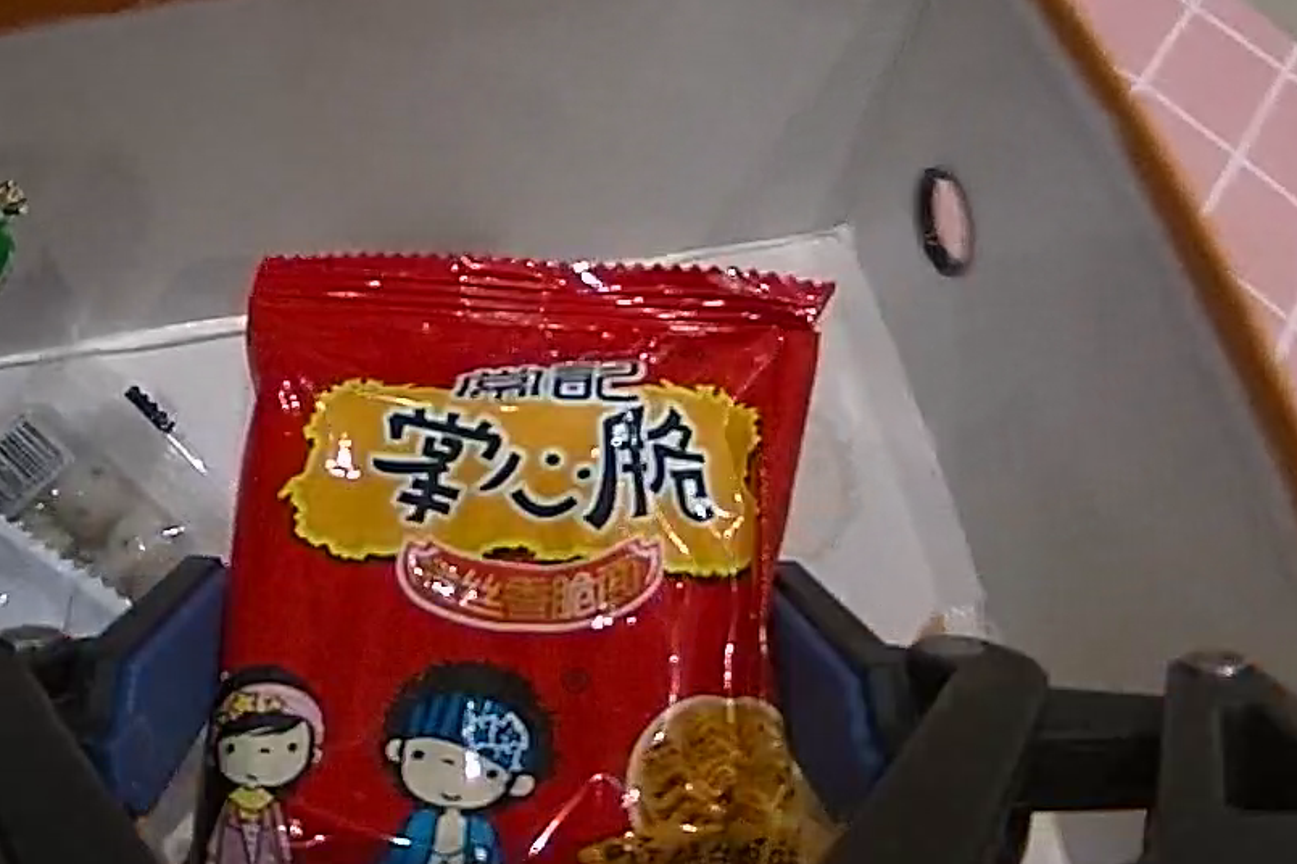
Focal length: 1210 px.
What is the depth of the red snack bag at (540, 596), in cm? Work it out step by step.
Physical size ≈ 5.9 cm
Endpoints: (230, 596), (766, 597)
Size in pixels = √((766 − 230)² + (597 − 596)²) = 536 px
Distance = focal length × physical size ÷ size in pixels = 1210 × 5.9 ÷ 536 = 13.3 cm
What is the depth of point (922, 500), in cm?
25.5
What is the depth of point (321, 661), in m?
0.125
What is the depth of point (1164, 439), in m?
0.174
